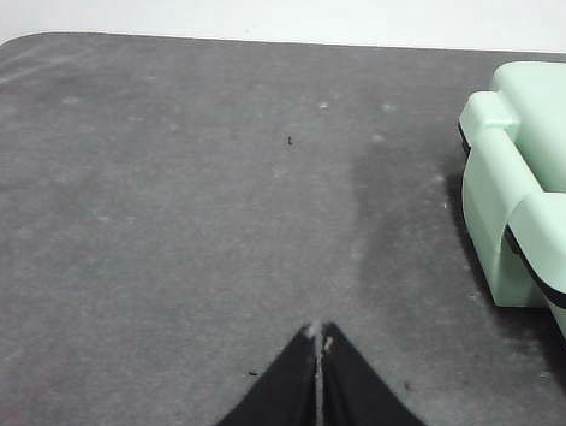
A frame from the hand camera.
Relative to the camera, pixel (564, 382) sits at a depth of 254 millimetres.
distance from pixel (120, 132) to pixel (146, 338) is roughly 241 millimetres
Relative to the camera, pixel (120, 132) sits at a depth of 472 millimetres.
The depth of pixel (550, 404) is 244 millimetres.
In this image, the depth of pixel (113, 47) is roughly 667 millimetres.
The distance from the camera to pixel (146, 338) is 281 millimetres.
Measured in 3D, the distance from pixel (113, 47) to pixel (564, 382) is 600 millimetres.
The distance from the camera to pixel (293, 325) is 288 millimetres.
